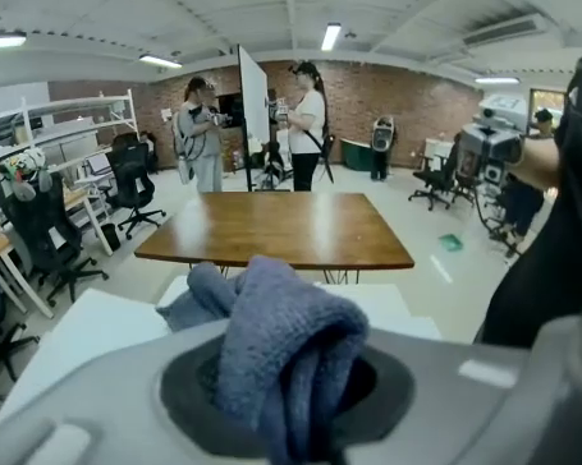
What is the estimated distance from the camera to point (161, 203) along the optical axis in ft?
8.58

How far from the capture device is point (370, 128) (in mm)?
3911

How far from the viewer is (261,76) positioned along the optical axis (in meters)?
1.73

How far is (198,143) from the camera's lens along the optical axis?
5.888ft

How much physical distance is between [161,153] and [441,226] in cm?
605.1

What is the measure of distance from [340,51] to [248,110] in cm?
362.3

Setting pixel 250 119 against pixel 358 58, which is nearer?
pixel 250 119

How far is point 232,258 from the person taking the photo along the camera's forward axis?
600mm

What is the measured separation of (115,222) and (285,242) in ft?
9.16

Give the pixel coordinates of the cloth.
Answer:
(284, 349)

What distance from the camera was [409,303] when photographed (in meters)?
1.27

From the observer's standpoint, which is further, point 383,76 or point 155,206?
point 383,76

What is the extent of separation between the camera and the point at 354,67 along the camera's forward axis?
3.27 m

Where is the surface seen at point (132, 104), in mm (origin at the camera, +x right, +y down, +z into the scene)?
(-2818, -2302, 2351)

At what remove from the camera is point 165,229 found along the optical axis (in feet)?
2.39

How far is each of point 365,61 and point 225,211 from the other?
465.0 centimetres

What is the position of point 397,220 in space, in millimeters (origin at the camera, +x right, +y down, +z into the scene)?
(1309, -138, 2237)
